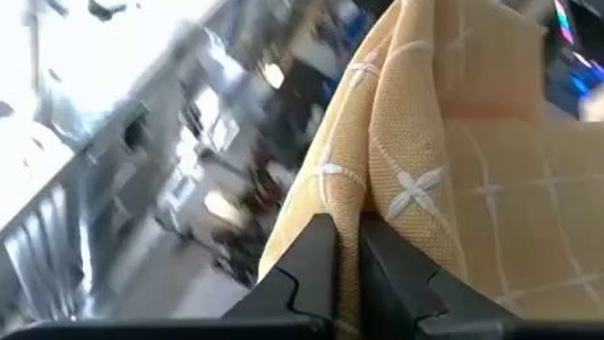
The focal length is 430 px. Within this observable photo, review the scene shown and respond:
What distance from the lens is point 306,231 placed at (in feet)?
0.31

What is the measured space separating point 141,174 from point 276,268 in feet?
16.75

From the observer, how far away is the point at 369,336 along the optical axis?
8.2 centimetres

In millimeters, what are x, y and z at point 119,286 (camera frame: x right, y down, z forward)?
(-1971, 1258, 4638)

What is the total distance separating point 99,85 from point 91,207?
4.279 feet

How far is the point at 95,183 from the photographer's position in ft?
14.73

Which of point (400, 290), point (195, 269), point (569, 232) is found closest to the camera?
point (400, 290)

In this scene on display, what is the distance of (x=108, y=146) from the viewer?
4.43m

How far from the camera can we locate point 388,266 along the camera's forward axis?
0.07 meters

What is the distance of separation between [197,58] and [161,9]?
68.9cm

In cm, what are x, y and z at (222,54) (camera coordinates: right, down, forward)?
(-92.9, -134.4, 496.0)

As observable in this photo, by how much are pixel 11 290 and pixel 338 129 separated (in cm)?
503.5

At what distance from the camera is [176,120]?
499.5 cm

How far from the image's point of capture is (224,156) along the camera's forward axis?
4.85 m

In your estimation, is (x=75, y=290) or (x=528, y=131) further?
(x=75, y=290)

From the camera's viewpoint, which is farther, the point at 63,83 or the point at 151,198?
the point at 151,198

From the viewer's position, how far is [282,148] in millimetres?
4564

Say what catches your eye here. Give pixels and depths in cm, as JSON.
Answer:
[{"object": "yellow towel", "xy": [408, 191], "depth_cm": 10.0}]
